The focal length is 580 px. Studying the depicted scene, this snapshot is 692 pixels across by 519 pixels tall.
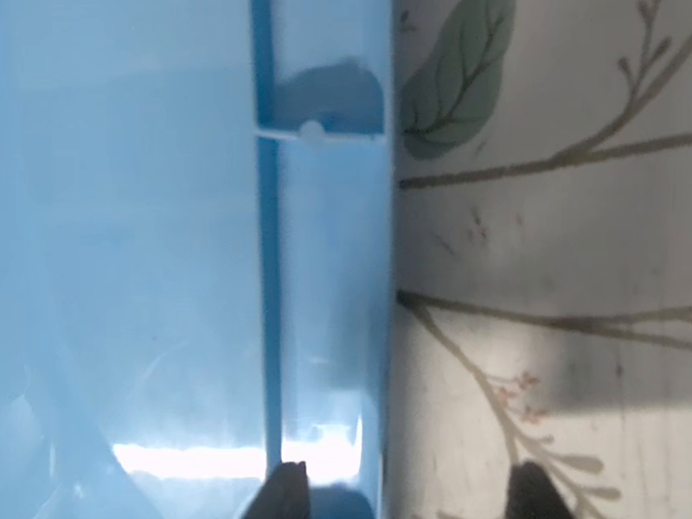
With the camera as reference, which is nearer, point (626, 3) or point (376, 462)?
point (626, 3)

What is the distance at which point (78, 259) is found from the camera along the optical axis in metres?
0.113

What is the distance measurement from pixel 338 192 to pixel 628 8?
52 mm

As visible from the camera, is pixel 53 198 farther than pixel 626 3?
Yes

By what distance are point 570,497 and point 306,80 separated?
0.086 metres

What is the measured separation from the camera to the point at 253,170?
9.8 cm

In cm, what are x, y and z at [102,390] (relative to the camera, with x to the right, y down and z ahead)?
(-4.5, 2.2, 12.2)

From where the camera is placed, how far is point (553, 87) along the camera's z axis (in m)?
0.086

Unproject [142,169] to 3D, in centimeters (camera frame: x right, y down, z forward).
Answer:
(-3.4, -1.5, 10.3)

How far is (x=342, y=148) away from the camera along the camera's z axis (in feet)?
0.303

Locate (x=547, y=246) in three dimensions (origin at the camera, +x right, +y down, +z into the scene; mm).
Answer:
(34, -2, 96)

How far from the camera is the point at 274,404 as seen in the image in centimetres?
11.4

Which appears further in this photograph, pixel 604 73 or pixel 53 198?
pixel 53 198

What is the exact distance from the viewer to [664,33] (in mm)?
79

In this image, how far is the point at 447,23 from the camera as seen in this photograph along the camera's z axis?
86 millimetres

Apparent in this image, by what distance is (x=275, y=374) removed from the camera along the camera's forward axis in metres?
0.112

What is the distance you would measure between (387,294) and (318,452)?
34 millimetres

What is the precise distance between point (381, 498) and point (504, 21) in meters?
0.084

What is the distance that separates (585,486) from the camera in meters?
0.111

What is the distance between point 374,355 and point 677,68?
0.066 meters

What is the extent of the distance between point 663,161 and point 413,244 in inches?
1.68
